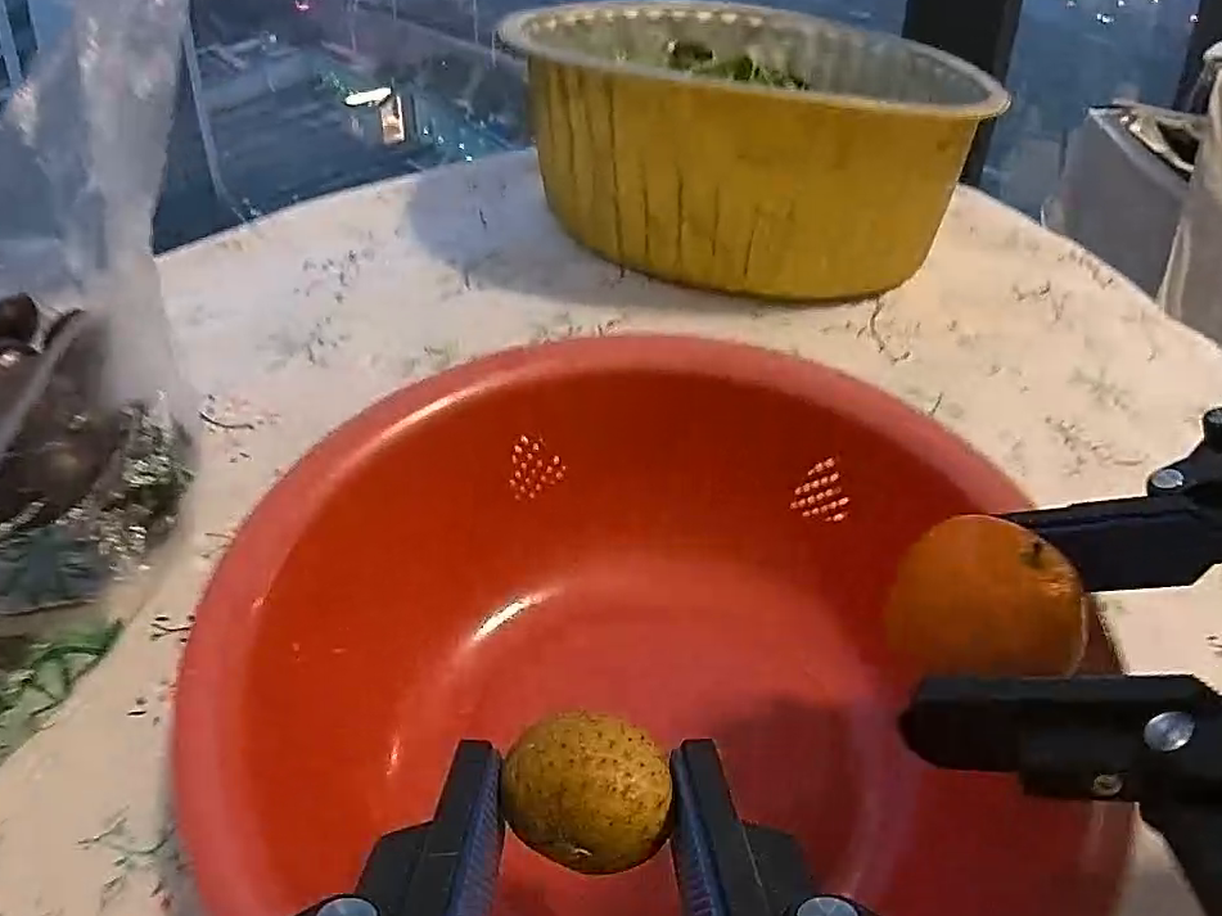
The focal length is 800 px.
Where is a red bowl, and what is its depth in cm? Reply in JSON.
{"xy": [609, 564], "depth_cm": 22.4}
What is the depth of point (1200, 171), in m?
0.586
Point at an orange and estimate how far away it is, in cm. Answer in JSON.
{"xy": [983, 596], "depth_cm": 13.1}
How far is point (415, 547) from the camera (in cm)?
19.5
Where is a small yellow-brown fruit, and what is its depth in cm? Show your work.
Pixel: (586, 790)
Endpoints: (503, 793), (671, 793)
Size in pixels = 671 − 503 = 168 px
True size ≈ 2.5 cm
Depth = focal length × true size ÷ size in pixels = 800 × 2.5 ÷ 168 = 11.9 cm
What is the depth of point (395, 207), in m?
0.387
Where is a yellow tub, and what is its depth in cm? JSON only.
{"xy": [739, 167], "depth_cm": 27.7}
